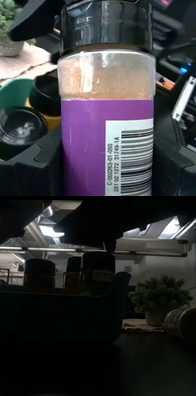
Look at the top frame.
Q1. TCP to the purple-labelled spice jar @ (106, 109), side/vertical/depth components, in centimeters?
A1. right by 0.0, then up by 2.9, then back by 3.5

